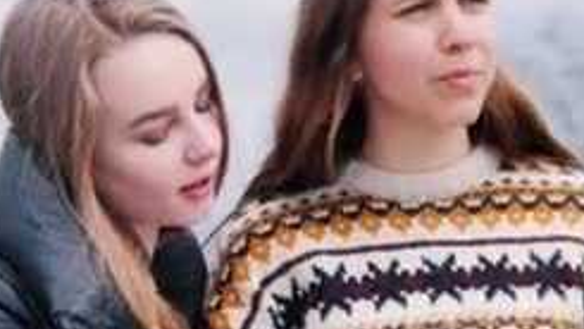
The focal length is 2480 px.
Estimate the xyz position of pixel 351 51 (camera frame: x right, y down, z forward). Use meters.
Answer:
(0.08, -0.15, 3.25)

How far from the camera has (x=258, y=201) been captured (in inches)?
130

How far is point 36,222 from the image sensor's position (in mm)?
2850

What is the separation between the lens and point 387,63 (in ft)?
10.4

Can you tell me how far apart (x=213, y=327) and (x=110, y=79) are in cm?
40

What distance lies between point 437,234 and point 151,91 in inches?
19.2

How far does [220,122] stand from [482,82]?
38 centimetres

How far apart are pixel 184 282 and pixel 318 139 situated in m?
0.30

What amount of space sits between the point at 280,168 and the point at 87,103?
0.48m

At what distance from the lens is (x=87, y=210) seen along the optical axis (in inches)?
114

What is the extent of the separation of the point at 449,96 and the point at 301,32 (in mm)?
246

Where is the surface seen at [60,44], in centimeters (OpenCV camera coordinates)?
(-27, -14, 292)

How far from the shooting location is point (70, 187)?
2913 mm

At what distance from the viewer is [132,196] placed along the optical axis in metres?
2.94

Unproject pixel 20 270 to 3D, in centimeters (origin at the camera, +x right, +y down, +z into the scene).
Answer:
(-31, 12, 284)

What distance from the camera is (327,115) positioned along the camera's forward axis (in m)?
3.26

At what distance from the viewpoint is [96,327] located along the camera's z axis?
278 centimetres

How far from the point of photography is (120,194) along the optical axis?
2940mm
